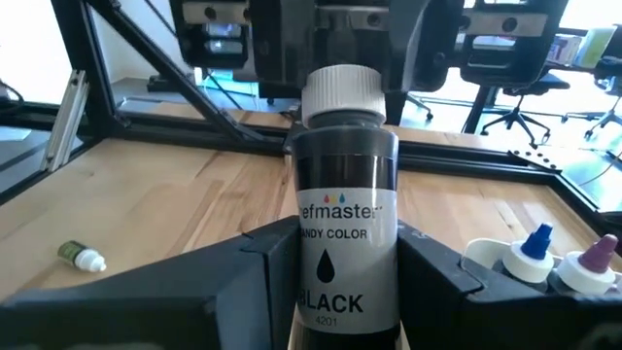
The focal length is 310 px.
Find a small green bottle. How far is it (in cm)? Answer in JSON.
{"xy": [80, 255], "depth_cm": 28.6}
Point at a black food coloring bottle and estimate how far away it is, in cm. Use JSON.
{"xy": [345, 214], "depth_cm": 8.5}
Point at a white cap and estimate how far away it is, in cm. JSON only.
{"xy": [340, 92], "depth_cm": 9.1}
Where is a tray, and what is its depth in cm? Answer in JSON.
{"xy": [485, 253], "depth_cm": 25.2}
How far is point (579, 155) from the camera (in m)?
2.664
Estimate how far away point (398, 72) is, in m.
0.098
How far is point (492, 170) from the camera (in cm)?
49.6
